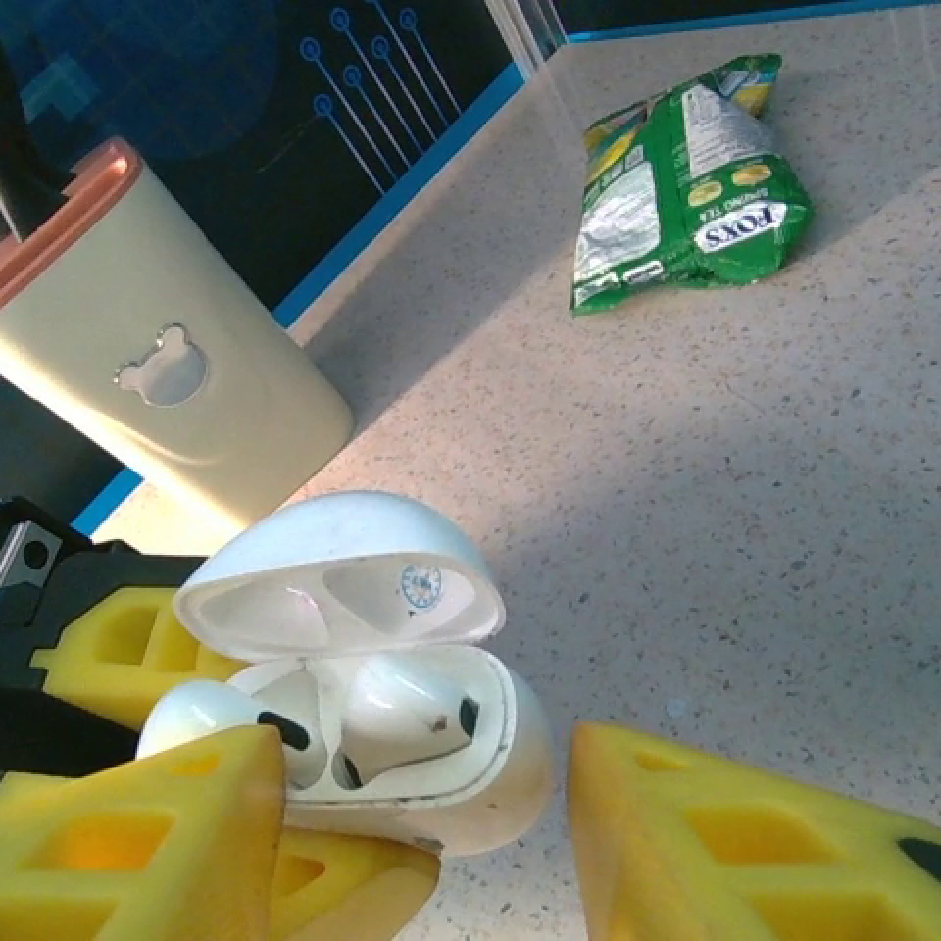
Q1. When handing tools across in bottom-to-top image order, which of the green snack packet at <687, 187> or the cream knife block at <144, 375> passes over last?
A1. the green snack packet

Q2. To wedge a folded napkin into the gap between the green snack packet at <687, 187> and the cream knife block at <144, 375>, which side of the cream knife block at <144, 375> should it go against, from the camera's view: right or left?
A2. right

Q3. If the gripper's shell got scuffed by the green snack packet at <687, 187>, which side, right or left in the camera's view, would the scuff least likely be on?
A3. left

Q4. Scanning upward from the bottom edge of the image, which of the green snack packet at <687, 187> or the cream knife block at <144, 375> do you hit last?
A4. the green snack packet

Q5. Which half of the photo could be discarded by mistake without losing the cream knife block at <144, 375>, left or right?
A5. right

